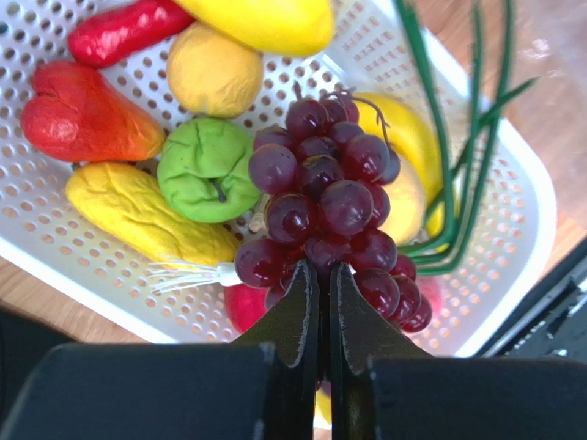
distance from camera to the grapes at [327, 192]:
5.5 inches
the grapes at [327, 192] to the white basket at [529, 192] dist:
7.5 inches
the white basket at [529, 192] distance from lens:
10.1 inches
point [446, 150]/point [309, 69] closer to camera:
point [446, 150]
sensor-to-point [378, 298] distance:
5.0 inches
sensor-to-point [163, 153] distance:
9.8 inches
